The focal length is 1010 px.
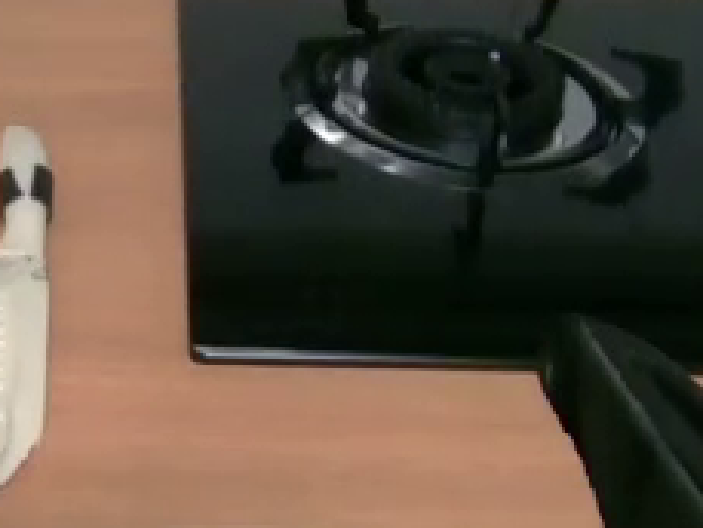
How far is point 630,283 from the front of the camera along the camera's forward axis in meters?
0.53

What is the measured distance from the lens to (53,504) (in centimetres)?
37.0

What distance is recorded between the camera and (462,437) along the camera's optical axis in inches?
17.24

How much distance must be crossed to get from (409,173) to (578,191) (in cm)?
9.0

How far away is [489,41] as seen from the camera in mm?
667

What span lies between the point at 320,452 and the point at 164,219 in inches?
6.60

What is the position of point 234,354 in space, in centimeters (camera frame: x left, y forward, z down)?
(5.2, 44.9, 4.1)

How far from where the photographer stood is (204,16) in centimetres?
70.0

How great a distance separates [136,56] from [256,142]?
13.0 centimetres

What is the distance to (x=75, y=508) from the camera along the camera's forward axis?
1.218 feet

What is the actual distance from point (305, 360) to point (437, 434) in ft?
0.21

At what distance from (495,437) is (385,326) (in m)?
0.07

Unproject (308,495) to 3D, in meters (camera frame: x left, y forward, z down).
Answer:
(0.017, 0.399, 0.092)

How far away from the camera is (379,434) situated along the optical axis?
0.43 meters

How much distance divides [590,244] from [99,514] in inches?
11.74

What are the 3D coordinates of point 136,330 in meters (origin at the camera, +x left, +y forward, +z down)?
(0.098, 0.453, 0.030)

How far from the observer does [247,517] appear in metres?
0.39

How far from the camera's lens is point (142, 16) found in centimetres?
69.9
